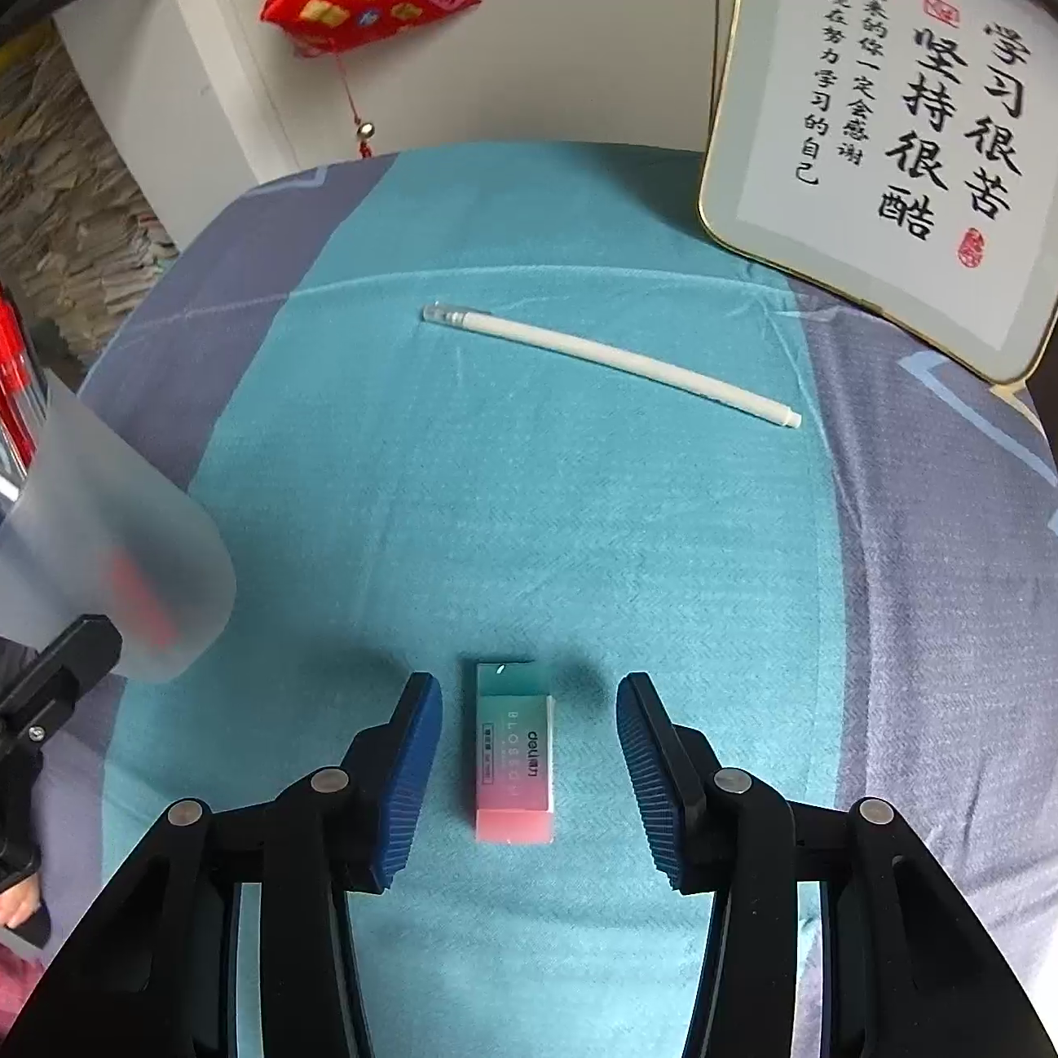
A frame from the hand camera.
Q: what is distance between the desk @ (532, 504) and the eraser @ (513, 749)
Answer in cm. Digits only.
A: 7.6
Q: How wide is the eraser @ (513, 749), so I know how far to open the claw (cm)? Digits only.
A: 1.9
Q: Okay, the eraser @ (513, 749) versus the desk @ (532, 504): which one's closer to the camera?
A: eraser
